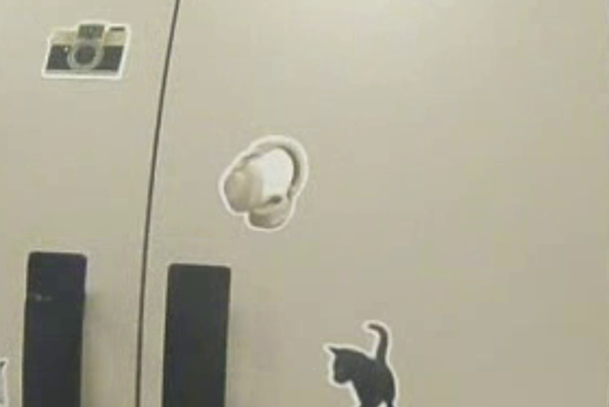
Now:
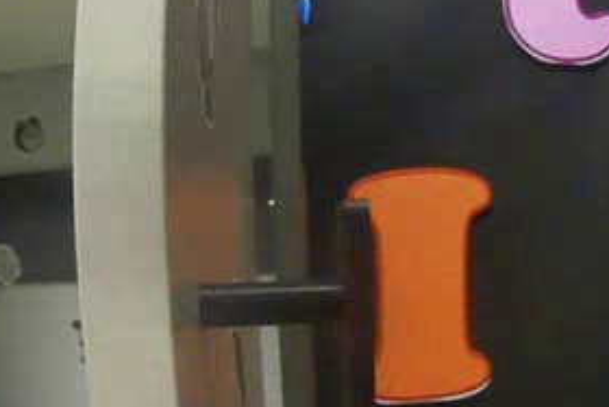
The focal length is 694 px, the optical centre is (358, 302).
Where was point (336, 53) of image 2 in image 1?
hidden
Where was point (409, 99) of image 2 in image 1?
hidden
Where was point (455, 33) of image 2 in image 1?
hidden
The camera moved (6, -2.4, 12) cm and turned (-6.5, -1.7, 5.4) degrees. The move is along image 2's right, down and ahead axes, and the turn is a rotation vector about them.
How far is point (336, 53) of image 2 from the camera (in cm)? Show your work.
Same point in image 1: hidden, so can't triangulate
Estimated depth ≈ 77.0 cm
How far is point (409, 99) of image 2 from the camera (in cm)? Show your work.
Same point in image 1: hidden, so can't triangulate
Estimated depth ≈ 78.4 cm
